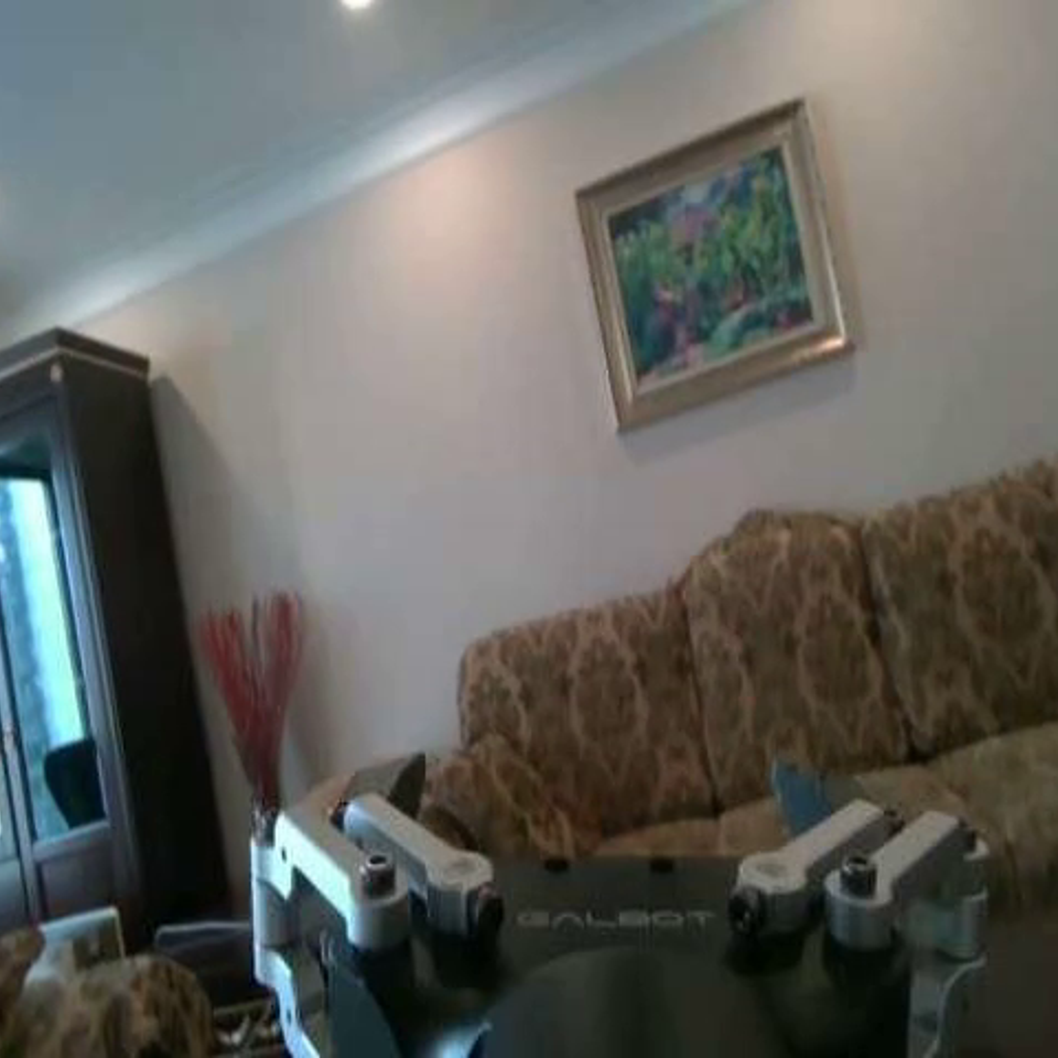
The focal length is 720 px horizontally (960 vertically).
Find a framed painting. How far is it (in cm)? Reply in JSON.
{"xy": [713, 270], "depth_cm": 242.8}
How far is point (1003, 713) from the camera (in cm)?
185.6
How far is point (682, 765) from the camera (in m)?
2.076
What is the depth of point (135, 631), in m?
2.591
